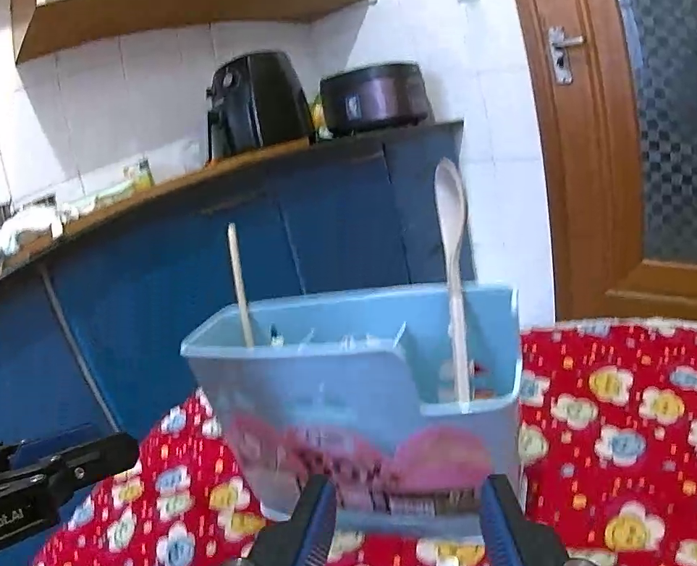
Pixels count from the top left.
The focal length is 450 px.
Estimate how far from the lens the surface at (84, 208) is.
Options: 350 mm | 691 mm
691 mm
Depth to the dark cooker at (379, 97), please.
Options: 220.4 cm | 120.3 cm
120.3 cm
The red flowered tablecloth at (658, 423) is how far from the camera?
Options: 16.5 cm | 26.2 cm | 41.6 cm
26.2 cm
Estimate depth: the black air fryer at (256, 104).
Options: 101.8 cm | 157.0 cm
101.8 cm
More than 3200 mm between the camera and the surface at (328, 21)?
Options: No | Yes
No
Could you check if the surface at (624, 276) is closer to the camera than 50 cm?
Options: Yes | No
No
